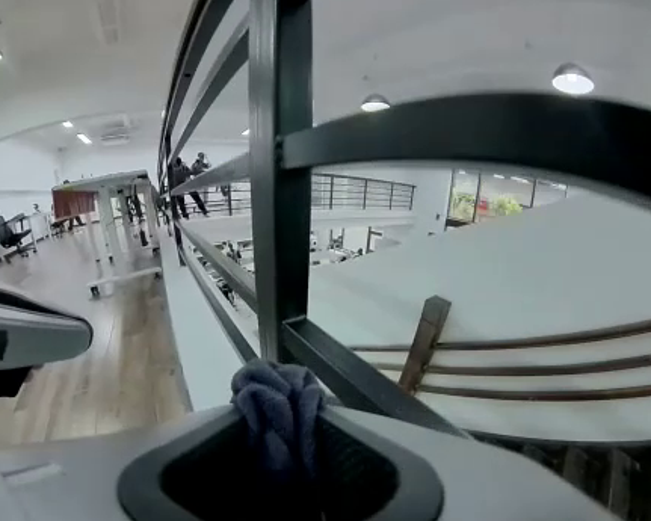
Comparing the spot at column 204, row 384 with the spot at column 428, row 302, the nearer to the camera is the spot at column 204, row 384.
Between the spot at column 388, row 286 and the spot at column 121, row 304, the one closer to the camera is the spot at column 121, row 304.
Between the spot at column 367, row 317 and the spot at column 204, row 384, the distance is 1.78 metres.
